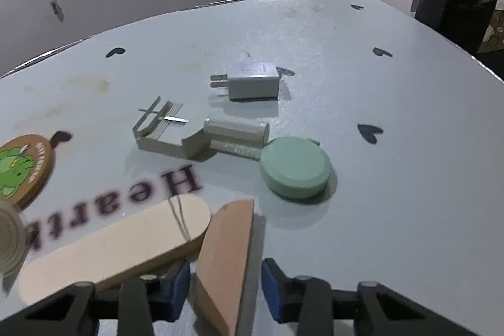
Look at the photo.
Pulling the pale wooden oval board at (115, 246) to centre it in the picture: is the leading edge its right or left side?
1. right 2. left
1
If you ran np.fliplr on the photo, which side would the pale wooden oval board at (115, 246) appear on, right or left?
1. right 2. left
1
